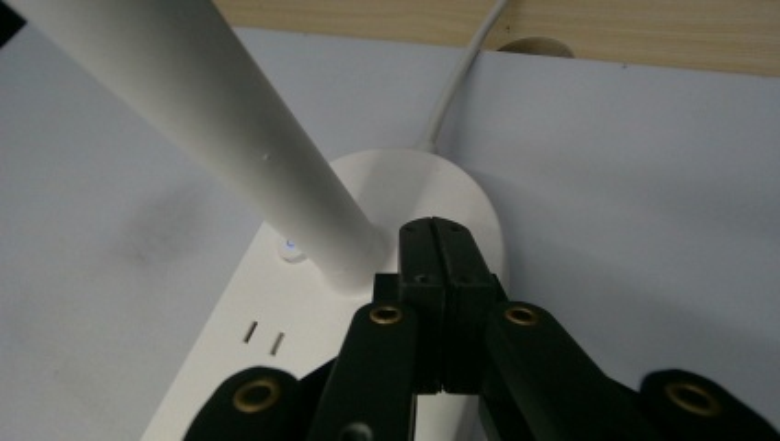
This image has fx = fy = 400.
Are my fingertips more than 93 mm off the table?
No

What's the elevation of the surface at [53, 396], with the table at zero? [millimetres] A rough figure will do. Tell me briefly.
The surface at [53, 396] is 0 mm above the table.

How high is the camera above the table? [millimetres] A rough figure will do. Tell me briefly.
The camera is 151 mm above the table.

